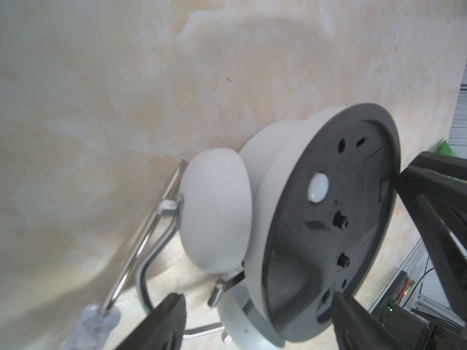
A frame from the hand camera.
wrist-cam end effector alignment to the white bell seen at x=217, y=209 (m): left: 0.012, up: 0.048
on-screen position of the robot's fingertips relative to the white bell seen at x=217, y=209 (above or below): below
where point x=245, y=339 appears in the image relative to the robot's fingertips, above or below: below
